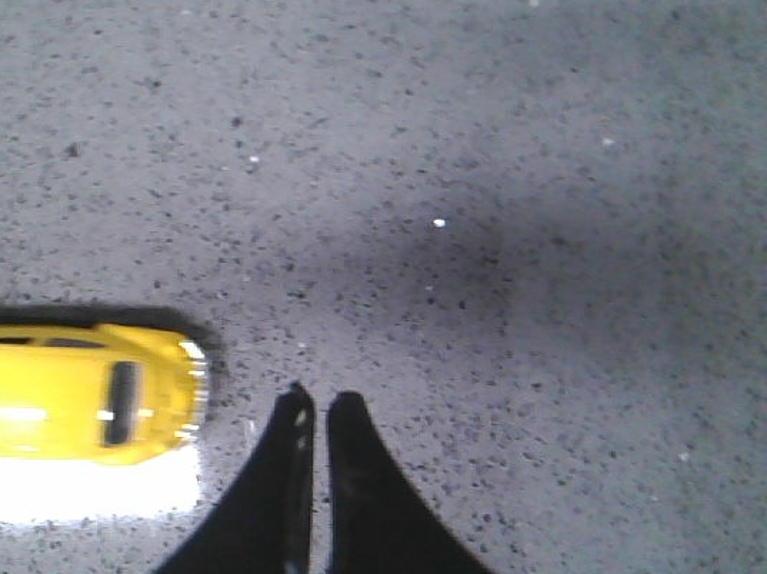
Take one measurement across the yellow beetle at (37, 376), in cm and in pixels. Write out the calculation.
True size ≈ 4.1 cm
Endpoints: (34, 458), (39, 326)
Size in pixels = sqrt((39 - 34)^2 + (458 - 326)^2) = 132 px
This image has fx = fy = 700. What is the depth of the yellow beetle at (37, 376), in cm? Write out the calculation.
Depth = focal length * true size / size in pixels = 700 * 4.1 / 132 = 21.7 cm
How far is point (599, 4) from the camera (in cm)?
26.7
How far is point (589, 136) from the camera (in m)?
0.26
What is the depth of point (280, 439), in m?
0.10
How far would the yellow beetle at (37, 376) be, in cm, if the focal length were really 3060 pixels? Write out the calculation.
Depth = focal length * true size / size in pixels = 3060 * 4.1 / 132 = 95.0 cm
